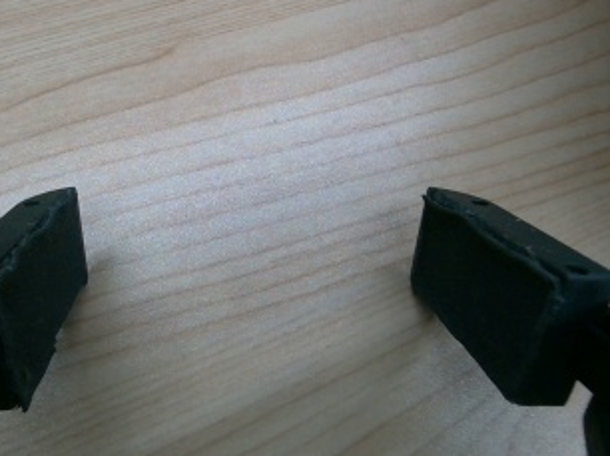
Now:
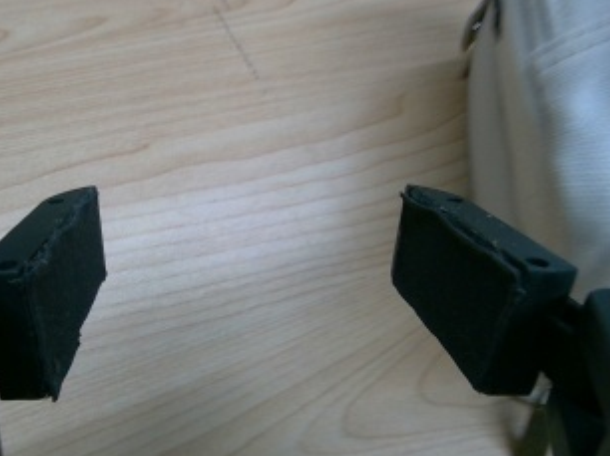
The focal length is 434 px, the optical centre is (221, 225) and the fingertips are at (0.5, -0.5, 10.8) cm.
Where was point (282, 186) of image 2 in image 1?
[372, 96]
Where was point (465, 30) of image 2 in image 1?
out of view
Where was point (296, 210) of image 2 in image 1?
[396, 129]
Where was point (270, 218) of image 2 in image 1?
[359, 143]
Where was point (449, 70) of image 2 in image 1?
out of view
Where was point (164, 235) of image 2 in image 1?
[205, 177]
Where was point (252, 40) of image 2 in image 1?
out of view
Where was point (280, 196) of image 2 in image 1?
[370, 110]
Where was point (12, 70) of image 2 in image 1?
out of view
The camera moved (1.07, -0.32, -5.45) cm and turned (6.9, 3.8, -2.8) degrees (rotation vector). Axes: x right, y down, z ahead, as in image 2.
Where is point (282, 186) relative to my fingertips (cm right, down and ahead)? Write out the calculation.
Match in image 1: (372, 96)
Lens distortion: small
With the camera's turn undone = (372, 96) rotated by (-6.9, -3.8, 2.8) degrees = (341, 160)
Parallax in x = 341 - 282 = 59 px
Pixels from centre = 341 - 221 = 120 px
Depth = (focal length * move right - pixels from centre * move ahead) / parallax = (434 * 1.07 - 120 * (-5.45)) / 59 = (464.38 - (-654)) / 59 = 1118.38 / 59 = 19.0 cm
Right of the camera = (x - centre x) * depth / focal length = (282 - 221) * 19.0 / 434 = 2.7 cm
Down from the camera = (y - centre y) * depth / focal length = (186 - 225) * 19.0 / 434 = -1.7 cm
Offset = (right, down, depth) - fingertips = (2.7, -1.7, 19.0) - (0.5, -0.5, 10.8) = (2.2, -1.2, 8.2) cm
If I closed now, would that point be between the fingertips? no
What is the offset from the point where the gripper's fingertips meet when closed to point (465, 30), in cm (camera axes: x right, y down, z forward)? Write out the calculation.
Match in image 1: out of view, so can't triangulate
Depth: about 25.1 cm
Right of the camera: about 14.3 cm
Down from the camera: about -11.4 cm
Offset = (right, down, depth) - fingertips = (14.3, -11.4, 25.1) - (0.5, -0.5, 10.8) = (13.8, -10.9, 14.3) cm
If I closed now, would that point be between the fingertips? no
